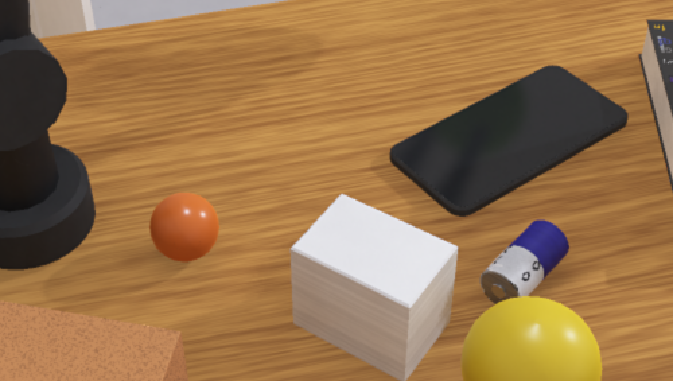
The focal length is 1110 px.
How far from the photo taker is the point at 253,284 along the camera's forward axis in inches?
24.72

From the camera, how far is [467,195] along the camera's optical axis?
0.67 m

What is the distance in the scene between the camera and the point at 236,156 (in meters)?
0.70

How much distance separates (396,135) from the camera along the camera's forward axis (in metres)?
0.72

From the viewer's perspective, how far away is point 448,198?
666mm

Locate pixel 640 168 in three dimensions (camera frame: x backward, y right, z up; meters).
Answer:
(-0.696, 0.187, 0.013)

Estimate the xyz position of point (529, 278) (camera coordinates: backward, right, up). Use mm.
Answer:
(-605, 104, -47)

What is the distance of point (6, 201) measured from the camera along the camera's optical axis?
2.014ft

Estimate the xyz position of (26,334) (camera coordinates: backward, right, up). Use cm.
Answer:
(-50.1, -14.2, -6.6)

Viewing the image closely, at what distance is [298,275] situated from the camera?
1.886 ft

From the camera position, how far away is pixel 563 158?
0.69 metres

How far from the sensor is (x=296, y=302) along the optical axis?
591 millimetres
